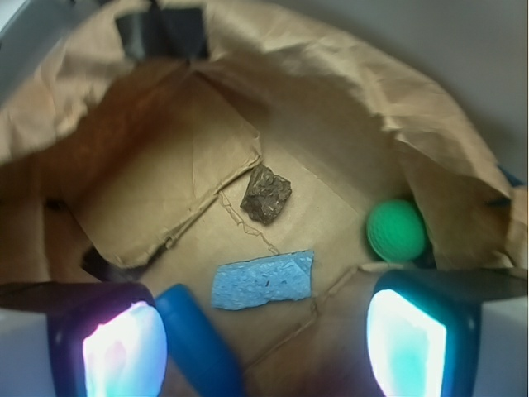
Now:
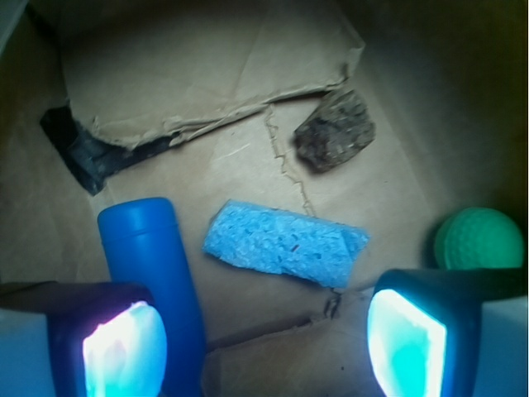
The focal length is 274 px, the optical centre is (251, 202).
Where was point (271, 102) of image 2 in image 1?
[219, 191]
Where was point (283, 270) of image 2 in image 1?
[266, 300]
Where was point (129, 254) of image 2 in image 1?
[168, 328]
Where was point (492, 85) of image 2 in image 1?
[354, 119]
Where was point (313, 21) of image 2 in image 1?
[225, 122]
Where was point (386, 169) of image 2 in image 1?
[315, 199]
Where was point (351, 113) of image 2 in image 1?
[266, 185]
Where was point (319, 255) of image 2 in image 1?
[285, 282]
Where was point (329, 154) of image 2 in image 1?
[265, 214]
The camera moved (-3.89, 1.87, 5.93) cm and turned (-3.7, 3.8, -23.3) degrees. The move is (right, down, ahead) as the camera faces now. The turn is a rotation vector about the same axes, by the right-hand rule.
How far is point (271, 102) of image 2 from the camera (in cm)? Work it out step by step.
Same point in image 1: (219, 191)
Lens distortion: small
Corrected for the turn = (219, 191) rotated by (3.7, -3.8, 23.3) degrees = (211, 158)
Disparity in x = 211 - 271 = -60 px
Pixels from centre = 211 - 251 = -40 px
Depth = (focal length * move right - pixels from centre * move ahead) / disparity = (274 * (-3.89) - (-40) * 5.93) / (-60) = (-1065.86 - (-237.2)) / (-60) = -828.66 / (-60) = 13.8 cm
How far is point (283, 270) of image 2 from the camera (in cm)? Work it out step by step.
Same point in image 1: (266, 300)
Lens distortion: small
Corrected for the turn = (266, 300) rotated by (3.7, -3.8, 23.3) degrees = (212, 276)
Disparity in x = 212 - 283 = -71 px
Pixels from centre = 212 - 251 = -39 px
Depth = (focal length * move right - pixels from centre * move ahead) / disparity = (274 * (-3.89) - (-39) * 5.93) / (-71) = (-1065.86 - (-231.27)) / (-71) = -834.59 / (-71) = 11.8 cm
